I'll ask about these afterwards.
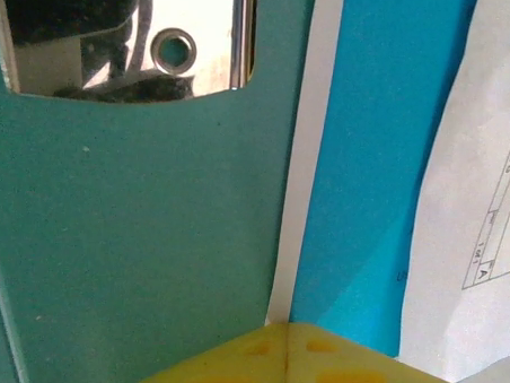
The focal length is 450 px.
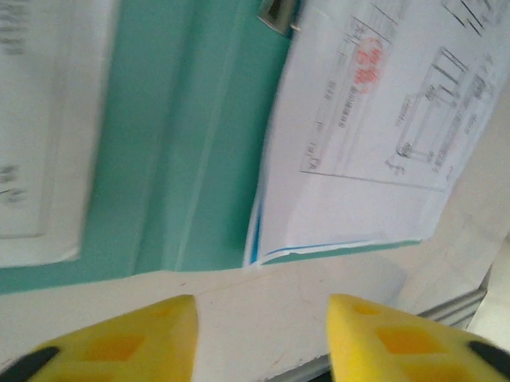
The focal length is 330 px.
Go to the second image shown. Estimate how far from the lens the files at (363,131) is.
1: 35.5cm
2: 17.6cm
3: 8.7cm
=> 2: 17.6cm
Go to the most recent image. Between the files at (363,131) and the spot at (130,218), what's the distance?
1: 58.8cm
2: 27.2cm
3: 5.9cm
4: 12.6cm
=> 4: 12.6cm
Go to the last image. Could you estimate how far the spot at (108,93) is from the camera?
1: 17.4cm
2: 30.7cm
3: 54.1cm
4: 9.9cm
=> 4: 9.9cm
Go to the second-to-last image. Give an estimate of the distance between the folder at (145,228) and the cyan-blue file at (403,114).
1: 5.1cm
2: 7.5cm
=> 1: 5.1cm
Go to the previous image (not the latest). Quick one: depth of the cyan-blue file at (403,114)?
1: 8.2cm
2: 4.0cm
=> 1: 8.2cm
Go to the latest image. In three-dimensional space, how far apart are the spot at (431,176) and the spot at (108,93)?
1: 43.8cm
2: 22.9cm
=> 2: 22.9cm
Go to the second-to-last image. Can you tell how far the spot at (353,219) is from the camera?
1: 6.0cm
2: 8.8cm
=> 2: 8.8cm
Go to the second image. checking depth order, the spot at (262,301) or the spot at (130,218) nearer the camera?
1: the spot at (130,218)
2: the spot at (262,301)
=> 1: the spot at (130,218)
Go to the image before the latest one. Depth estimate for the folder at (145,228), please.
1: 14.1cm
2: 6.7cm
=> 2: 6.7cm
